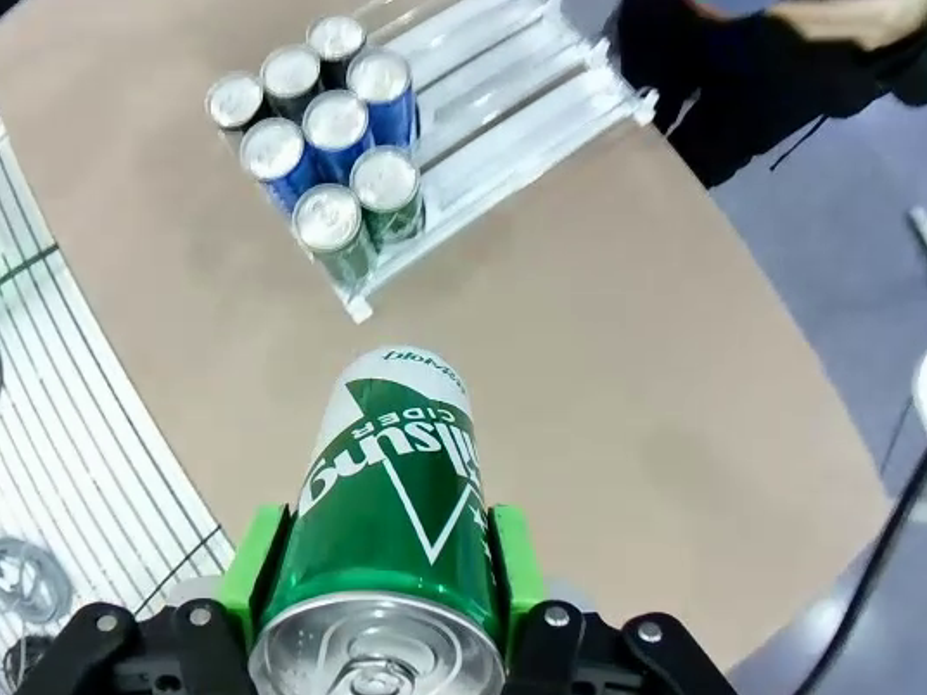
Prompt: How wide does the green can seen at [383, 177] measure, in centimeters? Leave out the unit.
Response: 4.5

